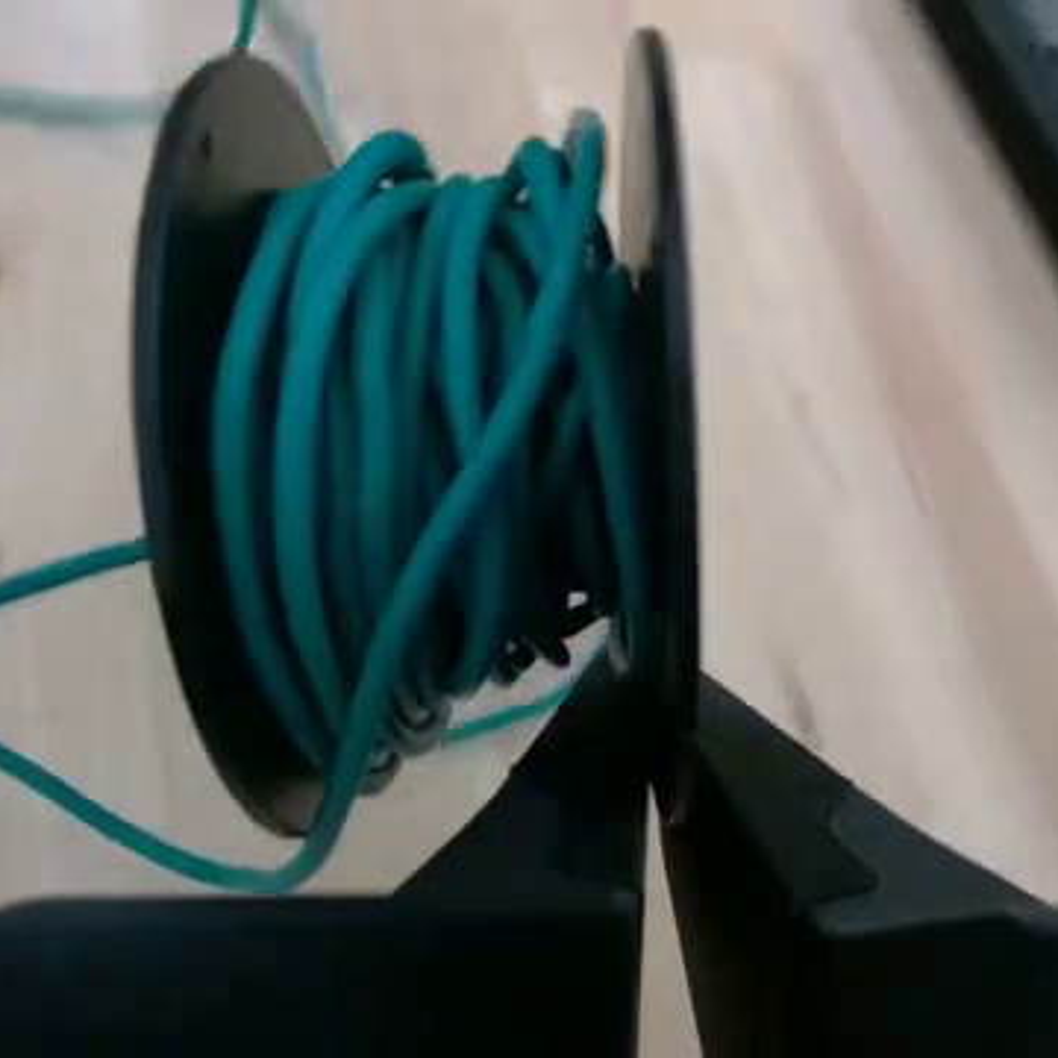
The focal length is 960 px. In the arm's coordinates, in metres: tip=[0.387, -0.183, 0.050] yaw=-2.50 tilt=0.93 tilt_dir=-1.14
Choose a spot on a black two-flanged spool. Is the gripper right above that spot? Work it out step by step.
Black two-flanged spool: at (242, 148)
Where the gripper would land: (537, 818)
Error right in the picture: about -0.051 m
Error up in the picture: about 0.035 m
Picture right, in the arm's axes = (cos(yaw), sin(yaw)) = (cos(-2.50), sin(-2.50)) = (-0.801, -0.598)
Picture up, in the arm's axes = (-sin(yaw), cos(yaw)) = (0.598, -0.801)
Move = error right * picture right + error up * picture up = -0.051 * (-0.801, -0.598) + 0.035 * (0.598, -0.801) = (0.062, 0.002) m
Target = tip + move = (0.387, -0.183) + (0.062, 0.002) = (0.449, -0.181) m
Length of the move = sqrt(0.062^2 + 0.002^2) = 0.062 m
Lined up (within 0.02 m)? 0.062 >= 0.02, so no
